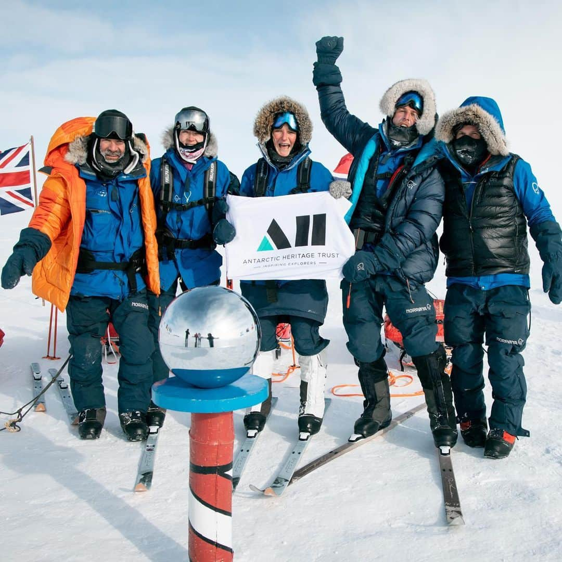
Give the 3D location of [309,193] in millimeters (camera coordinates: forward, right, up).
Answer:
(4328, 234, 720)

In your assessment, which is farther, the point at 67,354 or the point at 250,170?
the point at 67,354

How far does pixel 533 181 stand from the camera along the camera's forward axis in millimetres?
3875

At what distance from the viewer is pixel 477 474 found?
11.6ft

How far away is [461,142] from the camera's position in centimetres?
395

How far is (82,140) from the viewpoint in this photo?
425 centimetres

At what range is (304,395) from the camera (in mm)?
4422

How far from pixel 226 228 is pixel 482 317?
7.07ft

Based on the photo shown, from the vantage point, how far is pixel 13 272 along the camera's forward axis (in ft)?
11.9

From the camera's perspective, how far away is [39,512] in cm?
307

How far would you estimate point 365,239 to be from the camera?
427 cm

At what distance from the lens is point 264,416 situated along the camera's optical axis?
4.42 m

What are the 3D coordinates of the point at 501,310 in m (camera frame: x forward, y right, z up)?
(3.87, 1.63, -0.22)

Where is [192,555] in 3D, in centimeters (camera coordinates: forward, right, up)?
(218, -37, -114)

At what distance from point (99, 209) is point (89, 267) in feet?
1.61

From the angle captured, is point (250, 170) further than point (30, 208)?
No

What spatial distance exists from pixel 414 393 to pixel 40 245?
3.86m

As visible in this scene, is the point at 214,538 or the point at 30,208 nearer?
the point at 214,538

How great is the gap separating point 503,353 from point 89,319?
334 centimetres

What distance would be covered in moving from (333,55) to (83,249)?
9.17 feet

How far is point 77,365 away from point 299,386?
2523mm

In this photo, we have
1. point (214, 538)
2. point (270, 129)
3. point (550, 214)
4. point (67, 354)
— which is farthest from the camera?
point (67, 354)

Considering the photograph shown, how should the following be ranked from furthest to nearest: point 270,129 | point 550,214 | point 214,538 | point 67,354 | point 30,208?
point 30,208 > point 67,354 > point 270,129 > point 550,214 > point 214,538
